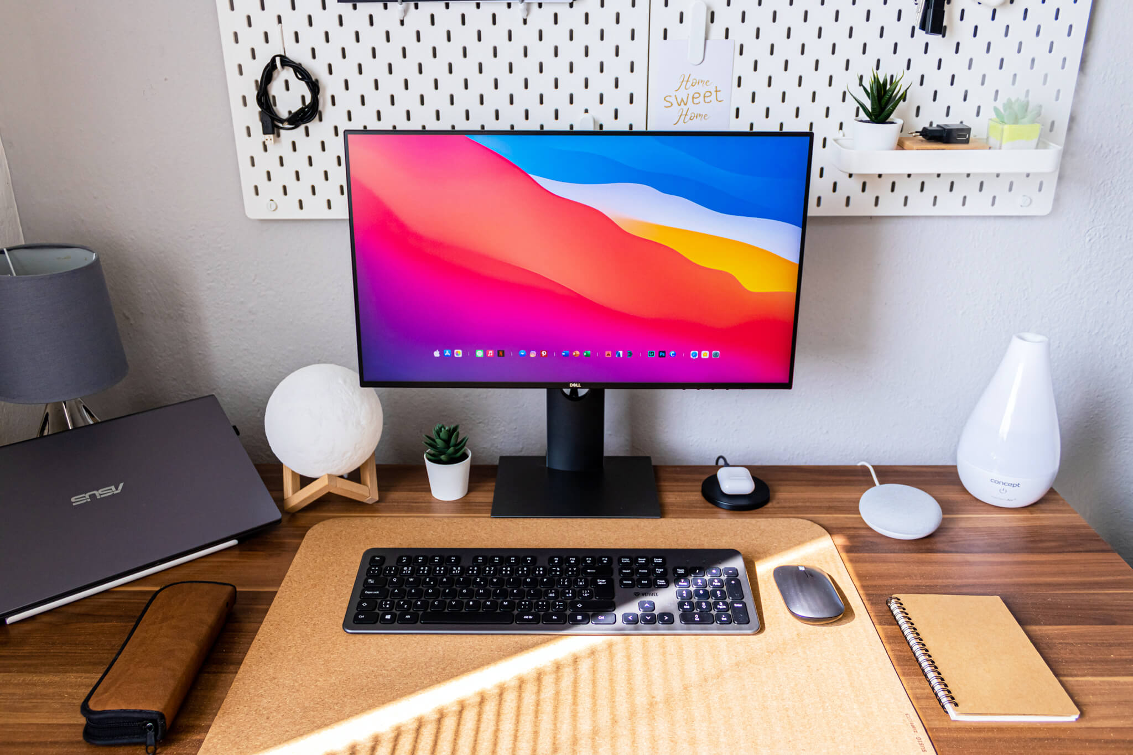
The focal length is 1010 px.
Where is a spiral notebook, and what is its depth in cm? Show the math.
Location: (979, 659)
Endpoints: (893, 595), (1074, 720)
Size in pixels = √((1074 - 893)² + (720 - 595)²) = 220 px
Physical size ≈ 21.9 cm
Depth = focal length · physical size / size in pixels = 1010 · 21.9 / 220 = 100.5 cm
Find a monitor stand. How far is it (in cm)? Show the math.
Location: (576, 469)
Endpoints: (500, 465), (651, 472)
Size in pixels = √((651 - 500)² + (472 - 465)²) = 151 px
Physical size ≈ 19.5 cm
Depth = focal length · physical size / size in pixels = 1010 · 19.5 / 151 = 130.4 cm
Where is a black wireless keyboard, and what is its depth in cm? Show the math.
Location: (553, 592)
Endpoints: (352, 592), (750, 592)
Size in pixels = 750 - 352 = 398 px
Physical size ≈ 42.6 cm
Depth = focal length · physical size / size in pixels = 1010 · 42.6 / 398 = 108.1 cm
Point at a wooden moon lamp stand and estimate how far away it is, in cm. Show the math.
Location: (328, 485)
Endpoints: (284, 493), (376, 481)
Size in pixels = √((376 - 284)² + (493 - 481)²) = 93 px
Physical size ≈ 11.6 cm
Depth = focal length · physical size / size in pixels = 1010 · 11.6 / 93 = 126.0 cm
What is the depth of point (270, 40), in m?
1.232
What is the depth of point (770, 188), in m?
1.160
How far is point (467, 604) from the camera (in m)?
1.070
